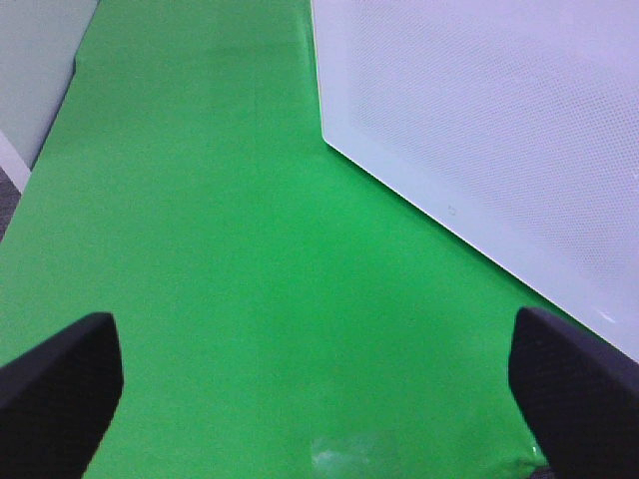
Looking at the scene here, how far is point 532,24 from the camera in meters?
0.281

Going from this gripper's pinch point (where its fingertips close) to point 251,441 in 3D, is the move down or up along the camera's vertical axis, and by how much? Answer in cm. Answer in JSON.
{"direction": "down", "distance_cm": 13.0}

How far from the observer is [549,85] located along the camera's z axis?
0.294 m

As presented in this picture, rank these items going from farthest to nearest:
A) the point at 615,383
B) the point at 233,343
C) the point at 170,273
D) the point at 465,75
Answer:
the point at 170,273, the point at 233,343, the point at 465,75, the point at 615,383

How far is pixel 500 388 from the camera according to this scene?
14.61 inches

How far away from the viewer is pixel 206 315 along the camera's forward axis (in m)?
0.429

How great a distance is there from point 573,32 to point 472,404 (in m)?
0.257

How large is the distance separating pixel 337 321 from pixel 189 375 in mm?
127

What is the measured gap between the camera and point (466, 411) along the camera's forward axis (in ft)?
1.188

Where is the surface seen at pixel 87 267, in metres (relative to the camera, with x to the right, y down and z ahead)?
(-0.218, 0.047, 0.471)

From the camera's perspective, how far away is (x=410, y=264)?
1.471ft

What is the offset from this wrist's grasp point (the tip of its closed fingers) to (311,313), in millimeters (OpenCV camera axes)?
(-6, 51, 302)

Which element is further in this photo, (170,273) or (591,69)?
(170,273)

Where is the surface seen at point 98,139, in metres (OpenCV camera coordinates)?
(-0.263, -0.094, 0.594)

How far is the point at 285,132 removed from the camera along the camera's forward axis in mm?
581

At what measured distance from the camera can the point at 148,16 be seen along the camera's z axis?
2.578 ft

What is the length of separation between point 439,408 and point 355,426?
63 mm

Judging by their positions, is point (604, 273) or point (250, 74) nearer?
point (604, 273)

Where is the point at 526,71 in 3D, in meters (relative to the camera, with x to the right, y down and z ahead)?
(0.126, -0.089, 0.301)

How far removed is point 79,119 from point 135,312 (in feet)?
1.024

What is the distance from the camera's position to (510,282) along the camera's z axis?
1.413 feet

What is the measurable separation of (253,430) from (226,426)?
21mm

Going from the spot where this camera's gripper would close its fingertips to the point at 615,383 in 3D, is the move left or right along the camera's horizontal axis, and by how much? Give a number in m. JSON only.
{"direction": "right", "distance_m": 0.051}

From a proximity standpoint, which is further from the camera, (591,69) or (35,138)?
(35,138)

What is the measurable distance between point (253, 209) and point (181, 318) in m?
0.134

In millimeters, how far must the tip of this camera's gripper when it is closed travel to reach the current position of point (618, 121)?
240

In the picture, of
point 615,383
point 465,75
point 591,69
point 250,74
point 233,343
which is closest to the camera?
point 615,383
